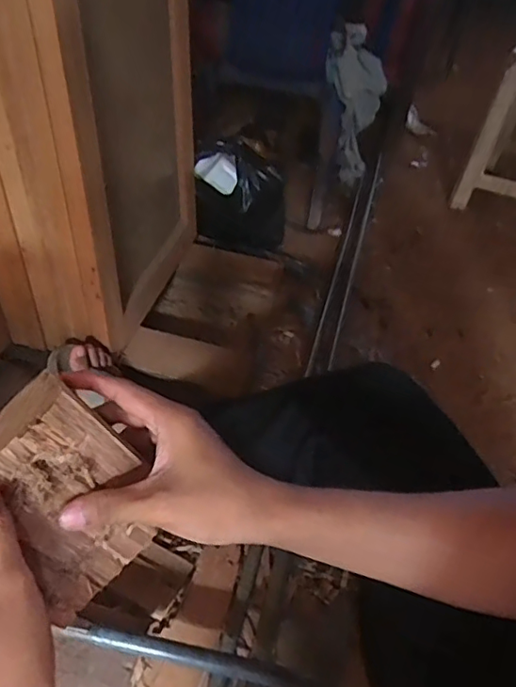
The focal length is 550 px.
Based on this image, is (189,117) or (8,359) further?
(189,117)

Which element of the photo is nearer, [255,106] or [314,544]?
[314,544]

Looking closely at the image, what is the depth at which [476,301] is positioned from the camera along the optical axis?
145.9cm

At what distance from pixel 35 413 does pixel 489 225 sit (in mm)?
1649

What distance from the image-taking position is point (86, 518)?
1.116 ft

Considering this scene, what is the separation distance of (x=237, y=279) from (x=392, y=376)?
70.2 centimetres

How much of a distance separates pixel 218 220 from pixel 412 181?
88.9cm

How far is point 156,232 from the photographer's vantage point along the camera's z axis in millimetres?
1235

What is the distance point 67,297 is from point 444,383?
0.798m

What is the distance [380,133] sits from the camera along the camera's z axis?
6.273ft

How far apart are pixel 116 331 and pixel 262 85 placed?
0.980 m

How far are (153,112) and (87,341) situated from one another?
53.3cm

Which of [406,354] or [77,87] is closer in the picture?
[77,87]

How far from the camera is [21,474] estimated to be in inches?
13.00

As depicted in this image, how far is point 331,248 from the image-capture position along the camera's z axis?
1.625 m

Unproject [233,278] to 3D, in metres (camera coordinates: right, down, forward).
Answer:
(-0.059, -0.158, 1.318)

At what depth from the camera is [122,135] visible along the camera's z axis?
1113 millimetres

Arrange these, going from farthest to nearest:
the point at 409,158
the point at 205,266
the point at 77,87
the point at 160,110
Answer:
the point at 409,158, the point at 205,266, the point at 160,110, the point at 77,87

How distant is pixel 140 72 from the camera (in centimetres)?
111.5

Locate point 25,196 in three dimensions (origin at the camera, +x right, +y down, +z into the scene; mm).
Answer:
(-360, -229, 827)

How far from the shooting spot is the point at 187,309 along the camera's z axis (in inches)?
50.43

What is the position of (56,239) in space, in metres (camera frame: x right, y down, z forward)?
(-0.326, -0.169, 0.867)

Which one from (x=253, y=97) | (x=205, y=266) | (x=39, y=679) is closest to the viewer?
(x=39, y=679)
